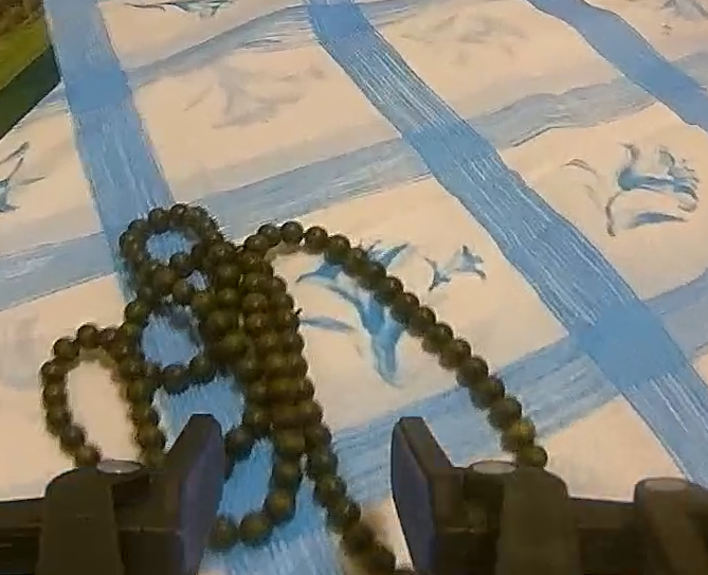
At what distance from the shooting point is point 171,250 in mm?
256

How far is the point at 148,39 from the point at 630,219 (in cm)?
23.5

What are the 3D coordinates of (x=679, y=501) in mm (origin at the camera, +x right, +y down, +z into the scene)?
(40, 27, 90)

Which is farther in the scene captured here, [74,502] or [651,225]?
[651,225]

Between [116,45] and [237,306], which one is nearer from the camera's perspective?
[237,306]

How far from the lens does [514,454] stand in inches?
7.93

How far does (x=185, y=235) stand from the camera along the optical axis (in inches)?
10.19

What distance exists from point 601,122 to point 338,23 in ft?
0.445

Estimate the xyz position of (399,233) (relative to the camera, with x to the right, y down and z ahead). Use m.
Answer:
(0.015, -0.018, 0.260)

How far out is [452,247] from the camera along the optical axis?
255 mm

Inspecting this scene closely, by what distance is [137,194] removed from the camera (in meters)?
0.278

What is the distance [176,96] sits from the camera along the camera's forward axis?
1.050ft

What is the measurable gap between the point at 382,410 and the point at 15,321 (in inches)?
4.72

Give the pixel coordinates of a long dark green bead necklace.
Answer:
[249,333]

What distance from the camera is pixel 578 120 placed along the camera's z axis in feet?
0.988

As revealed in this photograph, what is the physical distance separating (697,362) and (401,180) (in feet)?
0.397

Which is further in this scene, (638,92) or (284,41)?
(284,41)

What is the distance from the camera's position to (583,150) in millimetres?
289
